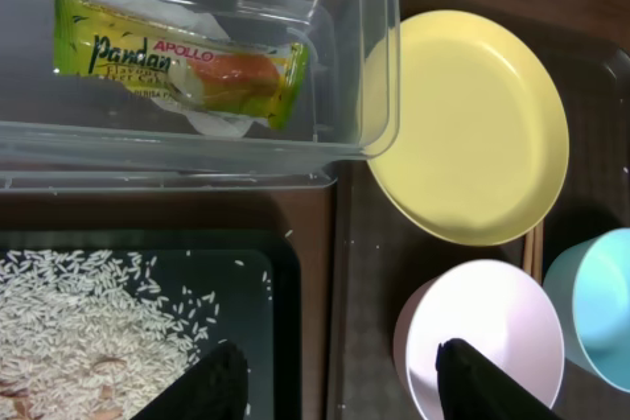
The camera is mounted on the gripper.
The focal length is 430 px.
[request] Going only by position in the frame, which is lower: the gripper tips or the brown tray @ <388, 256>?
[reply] the gripper tips
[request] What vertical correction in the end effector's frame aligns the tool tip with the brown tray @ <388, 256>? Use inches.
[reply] down: 3.7 in
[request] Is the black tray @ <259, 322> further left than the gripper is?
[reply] yes
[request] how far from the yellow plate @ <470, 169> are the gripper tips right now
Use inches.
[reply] ~10.8 in
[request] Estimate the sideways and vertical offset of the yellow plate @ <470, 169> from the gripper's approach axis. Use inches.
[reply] right: 4.1 in / down: 1.8 in
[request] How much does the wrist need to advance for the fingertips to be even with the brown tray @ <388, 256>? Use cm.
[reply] ~19.5 cm
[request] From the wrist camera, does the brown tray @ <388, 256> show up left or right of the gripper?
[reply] right
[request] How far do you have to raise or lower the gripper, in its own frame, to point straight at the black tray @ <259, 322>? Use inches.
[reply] down: 4.5 in
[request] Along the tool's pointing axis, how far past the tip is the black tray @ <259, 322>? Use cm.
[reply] ~14.7 cm
